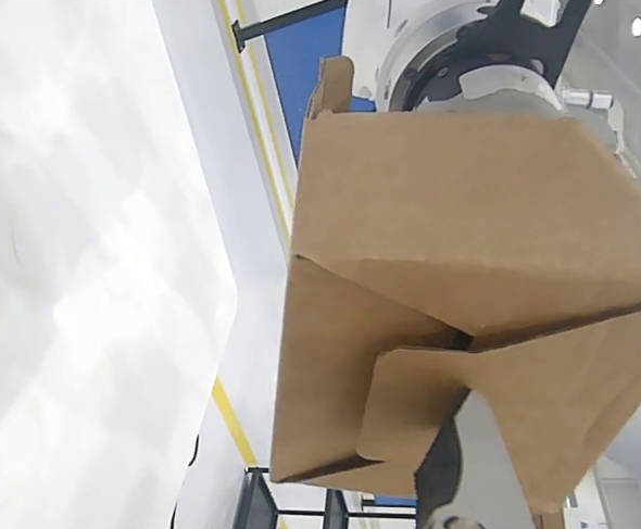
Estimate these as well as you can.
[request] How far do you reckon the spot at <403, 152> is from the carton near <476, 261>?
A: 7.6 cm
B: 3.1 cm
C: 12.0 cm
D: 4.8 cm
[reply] D: 4.8 cm
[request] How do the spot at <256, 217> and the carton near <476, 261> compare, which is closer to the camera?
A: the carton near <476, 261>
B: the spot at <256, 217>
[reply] A: the carton near <476, 261>
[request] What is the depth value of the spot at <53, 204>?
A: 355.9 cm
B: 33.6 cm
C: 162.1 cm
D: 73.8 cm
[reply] B: 33.6 cm
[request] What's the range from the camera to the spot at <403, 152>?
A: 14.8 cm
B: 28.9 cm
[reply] A: 14.8 cm
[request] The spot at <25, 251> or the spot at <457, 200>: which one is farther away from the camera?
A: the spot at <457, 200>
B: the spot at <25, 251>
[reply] B: the spot at <25, 251>
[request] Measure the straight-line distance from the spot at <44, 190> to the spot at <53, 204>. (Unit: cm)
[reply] 1.3 cm
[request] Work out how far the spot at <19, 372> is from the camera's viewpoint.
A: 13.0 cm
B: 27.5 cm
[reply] B: 27.5 cm
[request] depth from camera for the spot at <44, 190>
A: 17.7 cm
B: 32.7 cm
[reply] B: 32.7 cm
